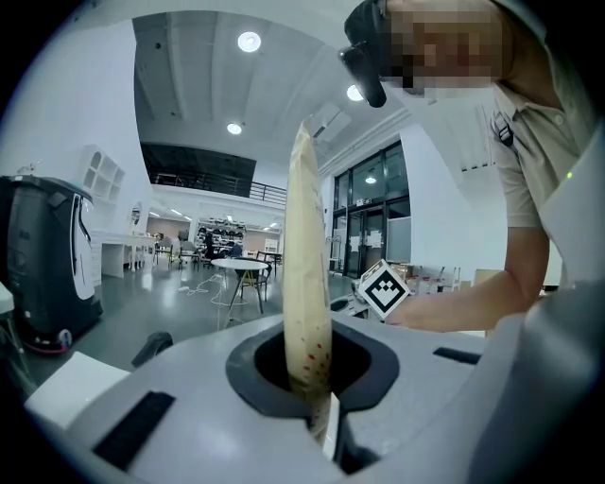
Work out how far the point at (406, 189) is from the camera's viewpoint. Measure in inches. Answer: 137.6 in
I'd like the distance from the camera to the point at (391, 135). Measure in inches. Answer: 136.6 in
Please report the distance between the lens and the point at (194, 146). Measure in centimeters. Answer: 469.1 cm
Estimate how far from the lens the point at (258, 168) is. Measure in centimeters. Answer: 628.8 cm
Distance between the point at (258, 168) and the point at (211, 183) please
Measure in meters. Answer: 2.327 m
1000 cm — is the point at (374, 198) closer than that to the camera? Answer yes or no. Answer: yes
